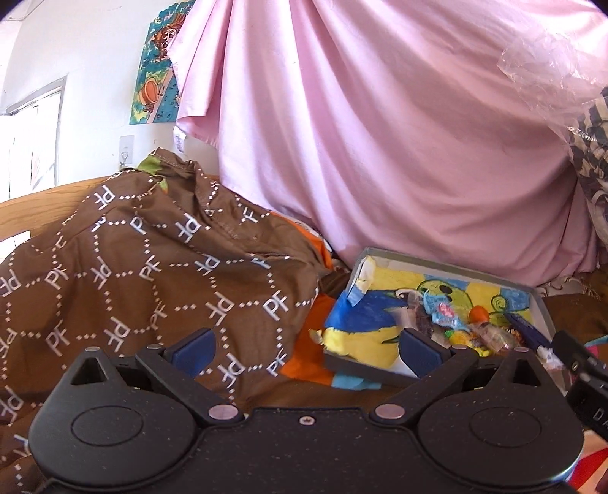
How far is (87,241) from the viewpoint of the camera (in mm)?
265

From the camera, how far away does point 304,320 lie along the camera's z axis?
1.166 feet

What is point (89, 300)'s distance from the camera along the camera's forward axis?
25.1 cm

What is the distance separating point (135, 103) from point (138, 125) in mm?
73

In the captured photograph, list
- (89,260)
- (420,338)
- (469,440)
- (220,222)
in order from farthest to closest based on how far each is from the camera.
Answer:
(220,222), (89,260), (420,338), (469,440)

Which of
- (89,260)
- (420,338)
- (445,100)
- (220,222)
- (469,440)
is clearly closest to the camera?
(469,440)

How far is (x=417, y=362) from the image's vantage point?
114mm

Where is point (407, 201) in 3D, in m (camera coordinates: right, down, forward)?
(0.178, -0.109, 0.478)

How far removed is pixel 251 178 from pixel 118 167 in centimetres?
48.9

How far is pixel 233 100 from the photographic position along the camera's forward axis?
0.469 metres

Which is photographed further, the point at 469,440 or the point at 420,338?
the point at 420,338

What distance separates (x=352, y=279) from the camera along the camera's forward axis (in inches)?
17.32

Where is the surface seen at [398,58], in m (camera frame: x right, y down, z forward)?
(0.170, -0.379, 0.409)

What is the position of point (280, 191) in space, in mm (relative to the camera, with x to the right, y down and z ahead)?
(-49, -132, 517)

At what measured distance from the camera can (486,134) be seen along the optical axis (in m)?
0.431

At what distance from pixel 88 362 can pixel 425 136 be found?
0.549 meters

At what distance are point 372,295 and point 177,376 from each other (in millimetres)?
399

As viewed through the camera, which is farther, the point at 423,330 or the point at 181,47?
the point at 181,47

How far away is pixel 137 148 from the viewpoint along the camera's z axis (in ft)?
2.101

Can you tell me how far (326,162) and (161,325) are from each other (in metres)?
0.390

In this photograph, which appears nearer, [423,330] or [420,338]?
[420,338]

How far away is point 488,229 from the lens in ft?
1.505

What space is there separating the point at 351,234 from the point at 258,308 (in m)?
0.260
